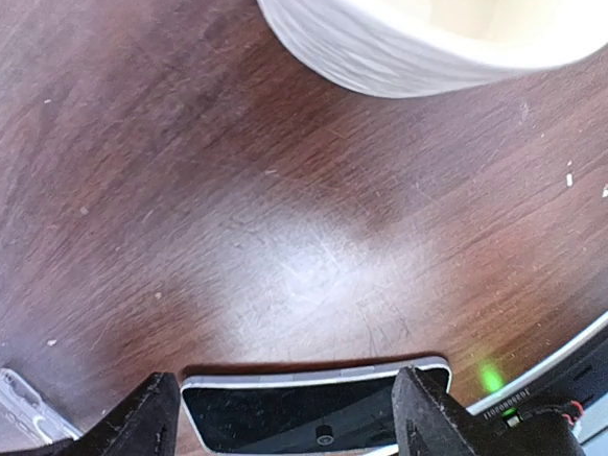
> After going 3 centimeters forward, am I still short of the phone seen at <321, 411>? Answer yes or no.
yes
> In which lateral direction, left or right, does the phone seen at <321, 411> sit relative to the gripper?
right
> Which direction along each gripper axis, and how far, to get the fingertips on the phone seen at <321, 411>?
2.1 centimeters to the right, then 8.5 centimeters down, then 4.8 centimeters forward
